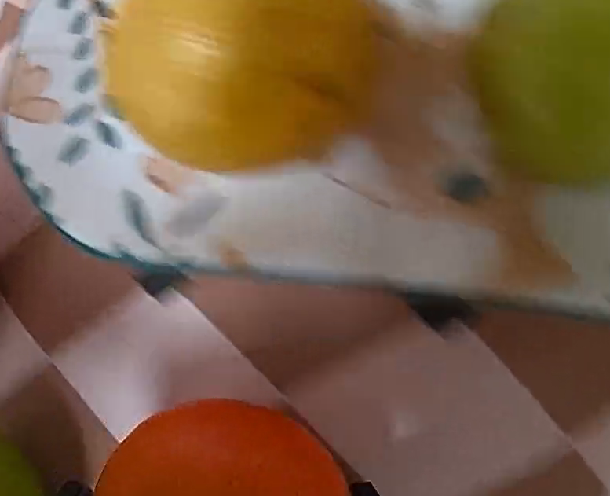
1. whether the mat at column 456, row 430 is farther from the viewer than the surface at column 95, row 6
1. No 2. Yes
1.
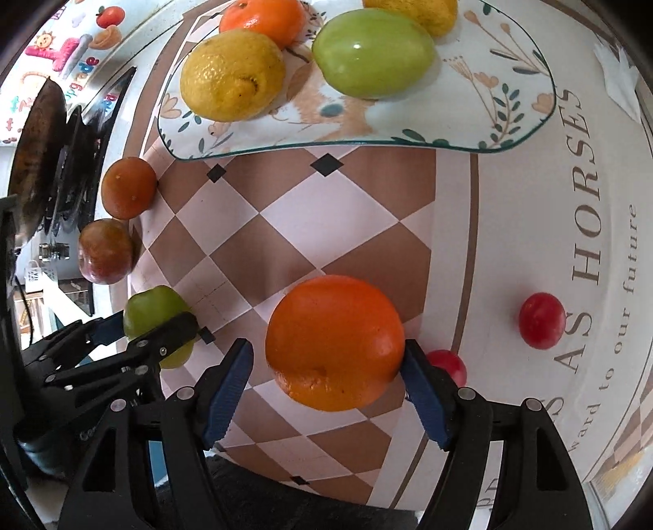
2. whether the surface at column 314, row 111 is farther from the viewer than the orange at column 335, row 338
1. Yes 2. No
1.
